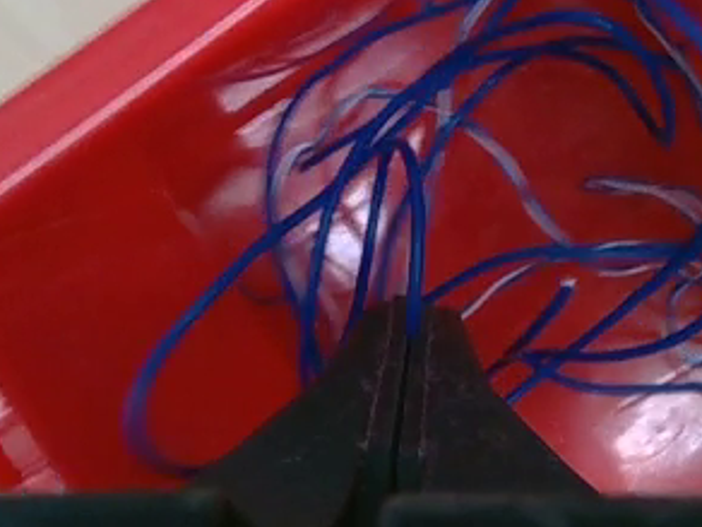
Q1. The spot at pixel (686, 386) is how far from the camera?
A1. Approximately 17.4 centimeters

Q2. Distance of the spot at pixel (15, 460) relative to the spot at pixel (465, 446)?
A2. Approximately 6.1 centimeters

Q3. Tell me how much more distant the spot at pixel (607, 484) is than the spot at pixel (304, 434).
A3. Approximately 9.0 centimeters

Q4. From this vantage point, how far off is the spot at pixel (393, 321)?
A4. Approximately 13.4 centimeters

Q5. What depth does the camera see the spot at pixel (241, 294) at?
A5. Approximately 18.0 centimeters

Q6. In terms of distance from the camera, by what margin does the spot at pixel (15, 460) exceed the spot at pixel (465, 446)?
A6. Approximately 3.3 centimeters

